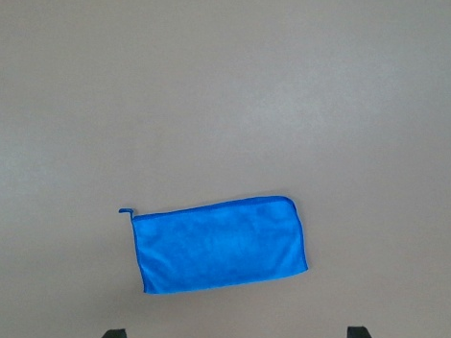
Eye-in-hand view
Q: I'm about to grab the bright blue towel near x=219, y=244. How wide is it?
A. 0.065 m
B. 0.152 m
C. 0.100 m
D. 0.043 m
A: B.
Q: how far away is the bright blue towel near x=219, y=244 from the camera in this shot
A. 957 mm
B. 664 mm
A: B.
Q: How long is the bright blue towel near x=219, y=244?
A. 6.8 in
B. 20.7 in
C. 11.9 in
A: C.
